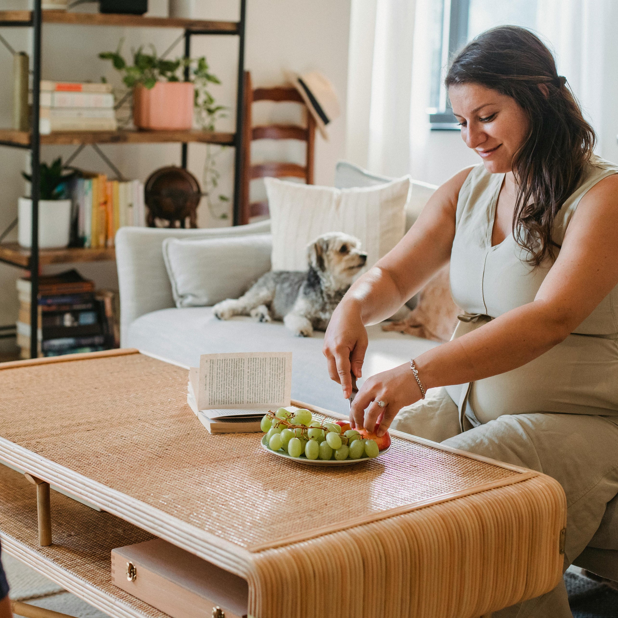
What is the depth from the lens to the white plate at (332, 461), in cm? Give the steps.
Edges: (261, 445), (388, 452)
Physical size parallel to the image plane ≈ 20.6 cm
Size in pixels = √((388 - 261)² + (452 - 445)²) = 127 px
Focal length ≈ 900 px
Distance = focal length · physical size / size in pixels = 900 · 20.6 / 127 = 146.0 cm
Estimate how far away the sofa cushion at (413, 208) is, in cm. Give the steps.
Edges: (337, 162), (418, 215)
Physical size parallel to the image plane ≈ 33.7 cm
Size in pixels = √((418 - 337)² + (215 - 162)²) = 97 px
Distance = focal length · physical size / size in pixels = 900 · 33.7 / 97 = 312.7 cm
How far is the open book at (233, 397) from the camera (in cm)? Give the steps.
Edges: (187, 394), (290, 393)
Physical size parallel to the image plane ≈ 19.7 cm
Size in pixels = √((290 - 187)² + (394 - 393)²) = 103 px
Distance = focal length · physical size / size in pixels = 900 · 19.7 / 103 = 172.1 cm
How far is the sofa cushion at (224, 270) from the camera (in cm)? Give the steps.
Edges: (167, 271), (270, 267)
Physical size parallel to the image plane ≈ 35.7 cm
Size in pixels = √((270 - 167)² + (271 - 267)²) = 103 px
Distance = focal length · physical size / size in pixels = 900 · 35.7 / 103 = 311.9 cm
